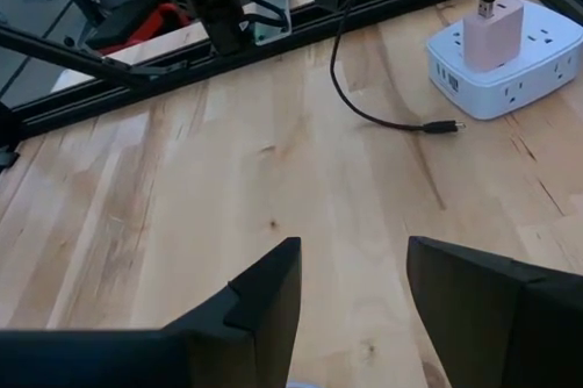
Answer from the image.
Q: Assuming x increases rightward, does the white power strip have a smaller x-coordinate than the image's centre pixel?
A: No.
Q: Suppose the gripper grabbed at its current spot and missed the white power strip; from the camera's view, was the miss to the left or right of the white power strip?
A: Left.
